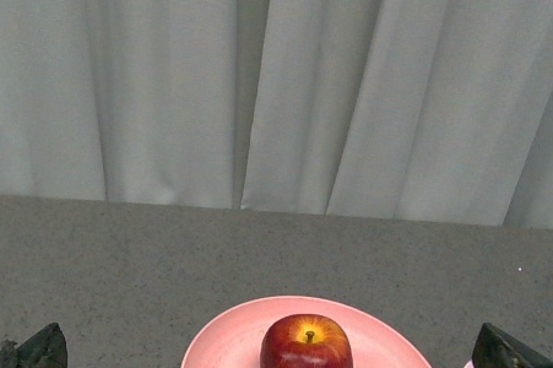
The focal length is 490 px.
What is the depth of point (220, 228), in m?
0.68
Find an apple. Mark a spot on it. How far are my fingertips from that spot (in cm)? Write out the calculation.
Where the fingertips would meet: pixel (269, 339), depth ≈ 10.2 cm
Apple: pixel (307, 364), depth ≈ 37.9 cm
Forward = object depth - fingertip depth = 37.9 - 10.2 = 27.7 cm
Right of the fingertips ≈ 5.7 cm
Down from the fingertips ≈ 7.0 cm
Distance = √(forward² + right² + down²) = √(27.7² + 5.7² + 7.0²) = 29.1 cm
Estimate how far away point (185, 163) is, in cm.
69.0
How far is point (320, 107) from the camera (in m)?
0.64
